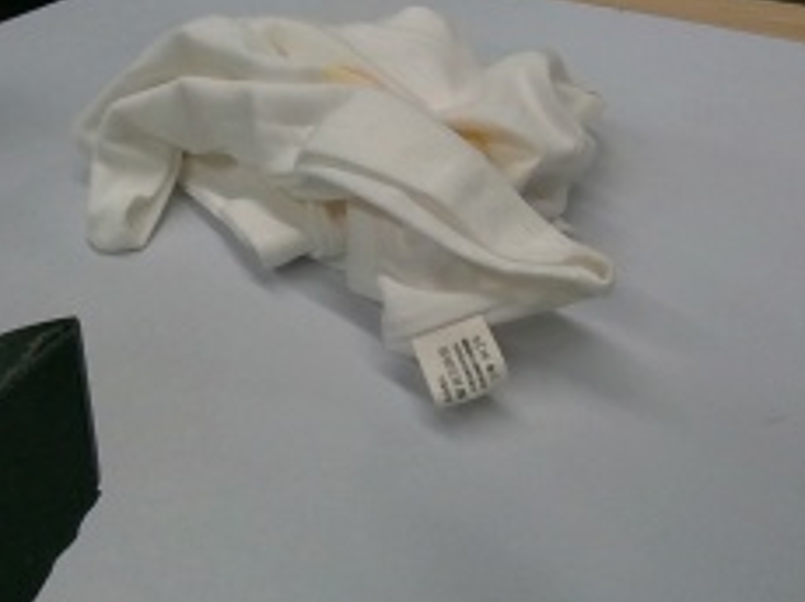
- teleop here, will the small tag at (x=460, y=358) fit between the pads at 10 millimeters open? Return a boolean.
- false
